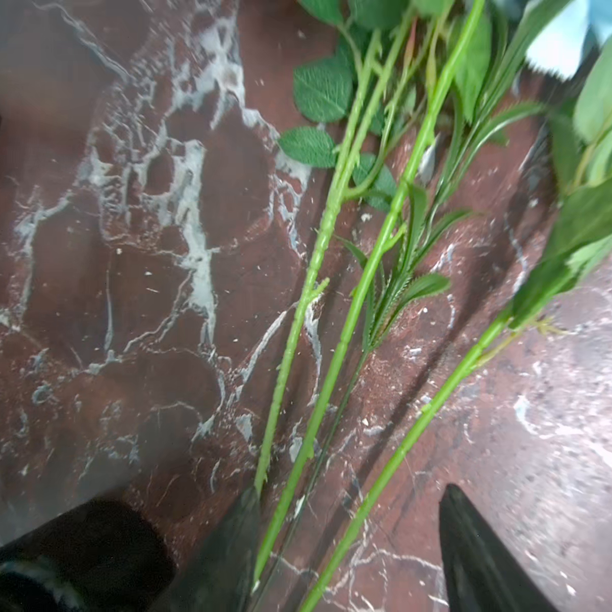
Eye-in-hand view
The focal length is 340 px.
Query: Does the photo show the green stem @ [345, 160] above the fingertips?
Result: yes
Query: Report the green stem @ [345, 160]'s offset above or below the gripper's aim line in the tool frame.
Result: up by 7.1 cm
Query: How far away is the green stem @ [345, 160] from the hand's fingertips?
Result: 13.8 cm
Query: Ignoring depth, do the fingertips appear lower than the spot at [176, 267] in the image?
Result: yes
